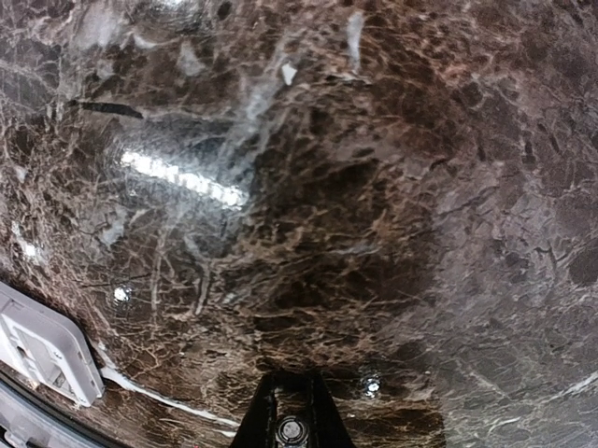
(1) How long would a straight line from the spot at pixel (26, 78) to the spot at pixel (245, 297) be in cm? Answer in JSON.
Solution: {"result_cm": 8.2}
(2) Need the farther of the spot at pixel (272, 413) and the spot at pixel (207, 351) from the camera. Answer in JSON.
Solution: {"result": "spot at pixel (207, 351)"}
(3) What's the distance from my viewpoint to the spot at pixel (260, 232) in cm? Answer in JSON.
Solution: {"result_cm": 6.9}
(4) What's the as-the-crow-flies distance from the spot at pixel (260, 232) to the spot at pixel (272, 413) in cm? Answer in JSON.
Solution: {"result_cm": 4.6}
